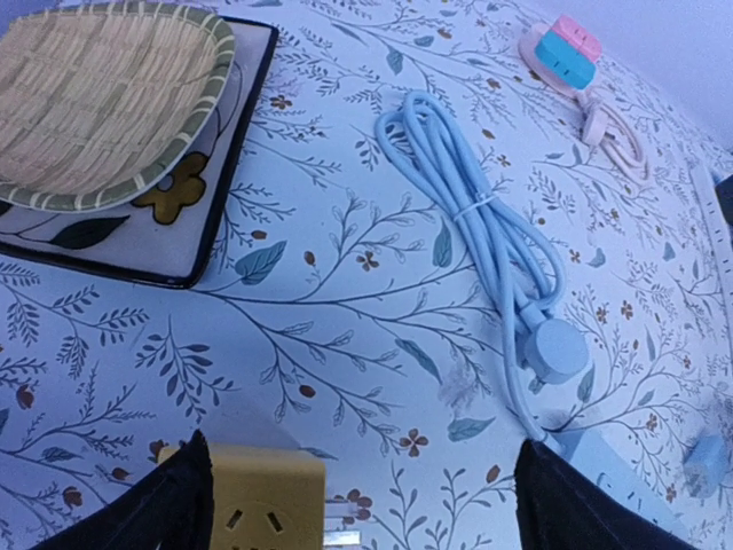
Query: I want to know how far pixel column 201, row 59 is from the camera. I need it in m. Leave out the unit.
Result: 0.202
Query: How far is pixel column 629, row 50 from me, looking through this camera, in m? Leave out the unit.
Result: 0.458
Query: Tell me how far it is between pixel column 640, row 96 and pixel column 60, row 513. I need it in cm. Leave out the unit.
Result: 74.9
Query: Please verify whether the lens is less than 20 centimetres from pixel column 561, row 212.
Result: no
